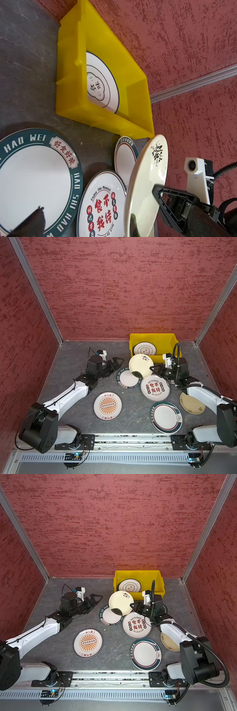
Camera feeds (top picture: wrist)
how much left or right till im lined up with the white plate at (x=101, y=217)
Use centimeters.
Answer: The side offset from the fingertips to the white plate at (x=101, y=217) works out to 3.8 centimeters to the left.
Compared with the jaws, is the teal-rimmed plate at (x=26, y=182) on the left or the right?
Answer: The teal-rimmed plate at (x=26, y=182) lies to the gripper's left.
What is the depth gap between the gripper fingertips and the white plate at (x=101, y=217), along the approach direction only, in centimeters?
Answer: Along the tool axis, the white plate at (x=101, y=217) sits beyond the tool tip by 17.5 centimeters.
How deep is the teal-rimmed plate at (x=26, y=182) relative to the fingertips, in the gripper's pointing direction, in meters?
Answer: Looking down the gripper's axis, the fingertips are behind the teal-rimmed plate at (x=26, y=182) by 0.115 meters.
